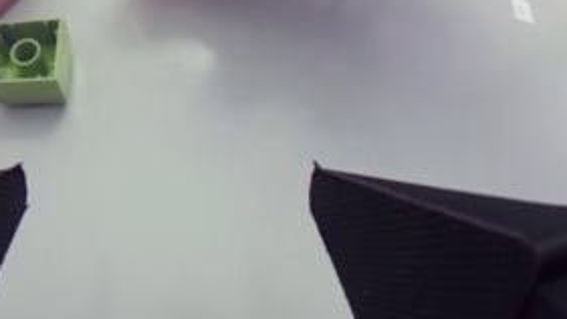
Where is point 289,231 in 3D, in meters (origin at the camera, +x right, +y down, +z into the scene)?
(0.003, 0.028, 0.181)

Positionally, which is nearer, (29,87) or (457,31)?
(29,87)

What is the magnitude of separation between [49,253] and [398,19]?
0.651 feet

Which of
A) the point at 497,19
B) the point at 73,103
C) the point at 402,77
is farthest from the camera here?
the point at 497,19

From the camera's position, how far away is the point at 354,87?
0.21 m

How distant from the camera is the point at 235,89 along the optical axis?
19.7 centimetres

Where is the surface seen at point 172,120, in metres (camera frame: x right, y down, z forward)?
(-0.046, -0.016, 0.187)

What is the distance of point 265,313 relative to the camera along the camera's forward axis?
0.17 m

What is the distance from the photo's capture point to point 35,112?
0.574 feet

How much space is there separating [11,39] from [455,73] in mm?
216

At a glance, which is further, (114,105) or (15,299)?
(114,105)

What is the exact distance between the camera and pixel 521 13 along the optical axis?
25.1 centimetres

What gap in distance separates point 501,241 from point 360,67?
0.17 m

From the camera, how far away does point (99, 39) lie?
193 millimetres

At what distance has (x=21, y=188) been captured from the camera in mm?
92

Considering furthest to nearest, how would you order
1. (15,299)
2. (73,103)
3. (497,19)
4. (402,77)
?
(497,19), (402,77), (73,103), (15,299)

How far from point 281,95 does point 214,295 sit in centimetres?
8.9

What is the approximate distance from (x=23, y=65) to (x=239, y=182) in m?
0.10

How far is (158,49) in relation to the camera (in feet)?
0.65

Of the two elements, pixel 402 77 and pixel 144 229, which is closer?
pixel 144 229

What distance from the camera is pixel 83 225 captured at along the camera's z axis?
0.17 metres

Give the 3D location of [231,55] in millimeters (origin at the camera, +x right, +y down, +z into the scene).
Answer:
(-23, -47, 203)

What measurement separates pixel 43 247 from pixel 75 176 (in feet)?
0.10
